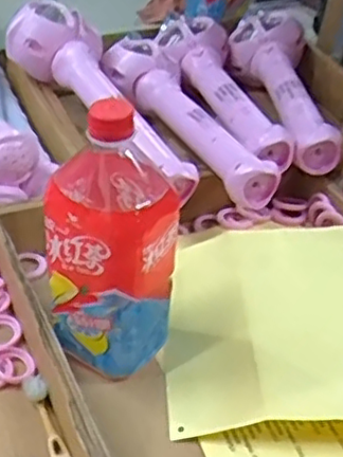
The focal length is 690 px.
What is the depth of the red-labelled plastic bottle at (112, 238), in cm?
51.3
